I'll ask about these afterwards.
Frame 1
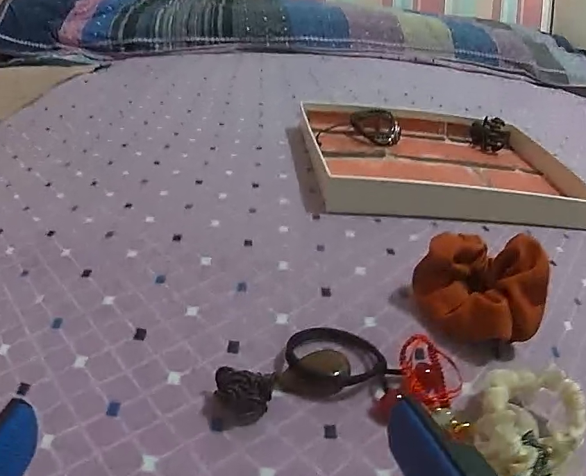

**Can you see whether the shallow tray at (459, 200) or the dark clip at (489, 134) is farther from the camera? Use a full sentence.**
When the shallow tray at (459, 200) and the dark clip at (489, 134) are compared by camera distance, the farther is the dark clip.

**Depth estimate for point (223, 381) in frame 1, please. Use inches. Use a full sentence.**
Judging by eye, point (223, 381) in frame 1 is 7.4 inches from the camera.

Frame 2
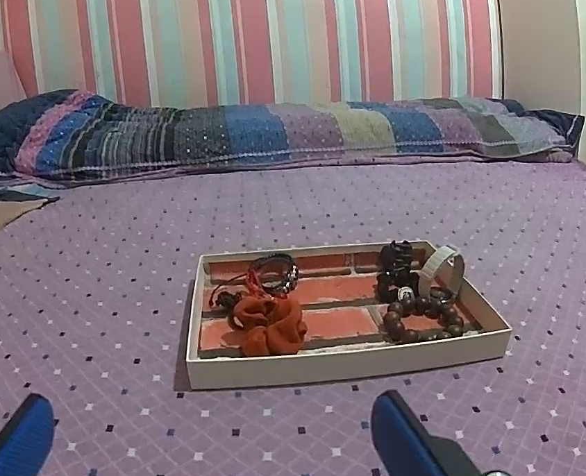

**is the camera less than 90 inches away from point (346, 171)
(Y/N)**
Y

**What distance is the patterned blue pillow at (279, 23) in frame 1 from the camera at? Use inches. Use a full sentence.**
The patterned blue pillow at (279, 23) in frame 1 sits 43.5 inches from the camera.

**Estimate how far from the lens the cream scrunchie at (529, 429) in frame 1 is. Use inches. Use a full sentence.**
The depth of the cream scrunchie at (529, 429) in frame 1 is 7.1 inches.

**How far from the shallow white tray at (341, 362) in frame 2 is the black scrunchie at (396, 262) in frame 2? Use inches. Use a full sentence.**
The Euclidean distance from the black scrunchie at (396, 262) in frame 2 to the shallow white tray at (341, 362) in frame 2 measures 8.9 inches.

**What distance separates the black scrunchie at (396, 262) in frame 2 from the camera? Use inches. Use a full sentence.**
Relative to the camera, the black scrunchie at (396, 262) in frame 2 sits at a depth of 22.4 inches.

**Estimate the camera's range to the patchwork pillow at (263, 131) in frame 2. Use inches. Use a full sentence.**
From the lens, the patchwork pillow at (263, 131) in frame 2 is about 48.2 inches away.

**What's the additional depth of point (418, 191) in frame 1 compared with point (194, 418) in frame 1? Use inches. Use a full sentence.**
Seen from the camera, point (418, 191) in frame 1 lies further off than point (194, 418) in frame 1 by about 6.9 inches.

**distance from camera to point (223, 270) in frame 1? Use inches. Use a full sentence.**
Measured from the camera, point (223, 270) in frame 1 is 11.3 inches away.

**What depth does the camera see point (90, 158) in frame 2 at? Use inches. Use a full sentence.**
Point (90, 158) in frame 2 lies at roughly 45.8 inches from the camera.

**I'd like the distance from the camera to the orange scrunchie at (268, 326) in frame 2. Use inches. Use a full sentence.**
The camera's distance to the orange scrunchie at (268, 326) in frame 2 comes out to 16.3 inches.

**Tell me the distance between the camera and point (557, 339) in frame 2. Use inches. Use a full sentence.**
The range from the camera to point (557, 339) in frame 2 is 17.1 inches.

